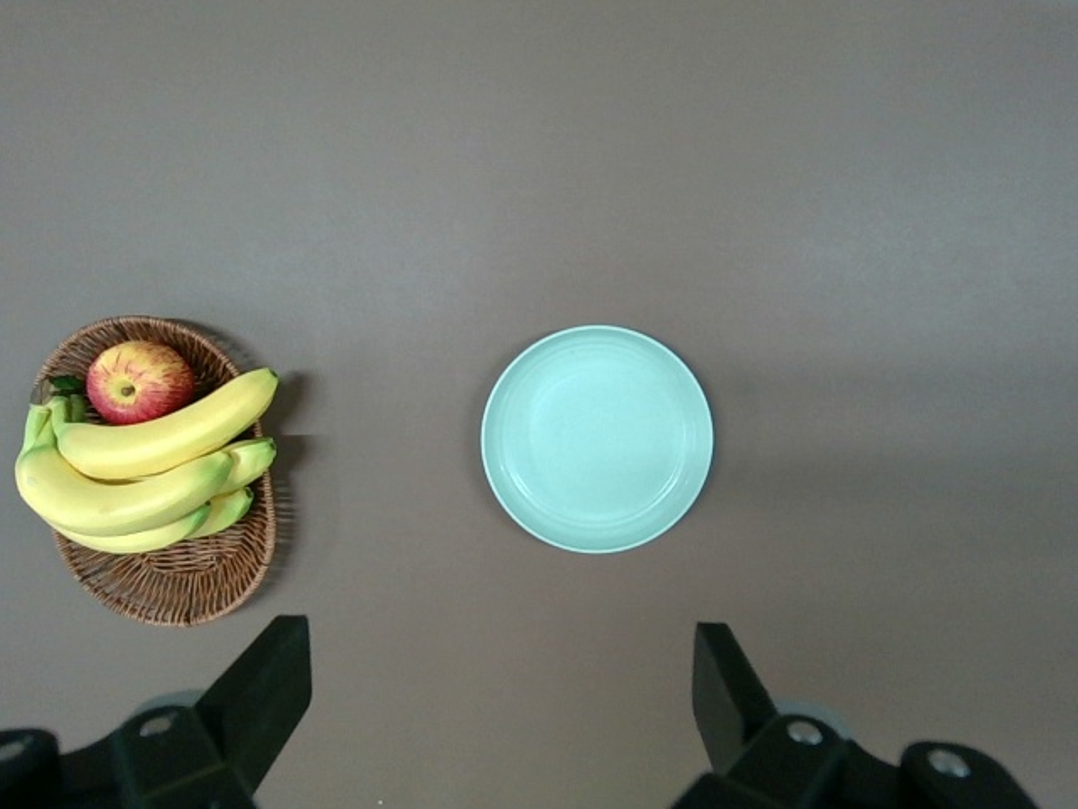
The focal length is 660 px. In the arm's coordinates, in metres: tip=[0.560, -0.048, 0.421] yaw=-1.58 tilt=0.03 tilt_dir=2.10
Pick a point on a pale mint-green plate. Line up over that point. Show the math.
Pale mint-green plate: pixel (597, 420)
Going straight down, the gripper lands at: (545, 433)
Error right in the image ~ 0.046 m
Error up in the image ~ 0.010 m
Image right, in the arm's axes = (cos(yaw), sin(yaw)) = (cos(-1.58), sin(-1.58)) = (-0.009, -1.000)
Image up, in the arm's axes = (-sin(yaw), cos(yaw)) = (1.000, -0.009)
Move = error right * image right + error up * image up = 0.046 * (-0.009, -1.000) + 0.010 * (1.000, -0.009) = (0.010, -0.046) m
Target = tip + move = (0.560, -0.048) + (0.010, -0.046) = (0.570, -0.094) m
Length of the move = sqrt(0.010**2 + (-0.046)**2) = 0.047 m
Lined up already (within 0.02 m)? 0.047 >= 0.02, so no
